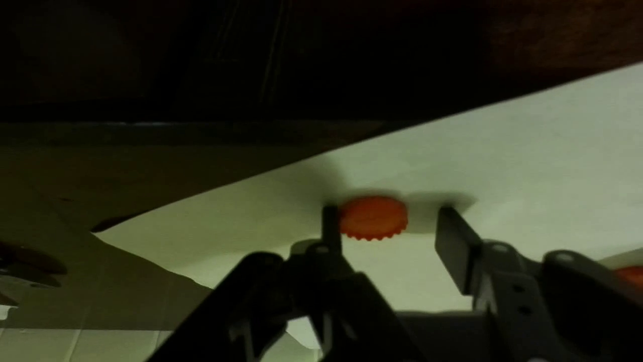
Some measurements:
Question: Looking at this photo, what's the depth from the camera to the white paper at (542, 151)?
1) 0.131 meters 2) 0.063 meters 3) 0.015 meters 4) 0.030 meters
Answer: 1

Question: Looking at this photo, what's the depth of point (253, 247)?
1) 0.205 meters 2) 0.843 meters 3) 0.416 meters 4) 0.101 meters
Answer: 1

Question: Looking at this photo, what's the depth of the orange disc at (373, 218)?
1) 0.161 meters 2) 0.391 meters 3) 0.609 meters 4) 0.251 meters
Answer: 1

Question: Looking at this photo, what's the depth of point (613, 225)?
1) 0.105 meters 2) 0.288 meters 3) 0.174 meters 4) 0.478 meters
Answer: 3

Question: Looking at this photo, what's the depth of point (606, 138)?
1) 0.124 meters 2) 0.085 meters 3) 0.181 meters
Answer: 1

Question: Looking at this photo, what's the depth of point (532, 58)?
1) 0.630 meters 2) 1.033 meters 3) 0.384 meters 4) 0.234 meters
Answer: 4

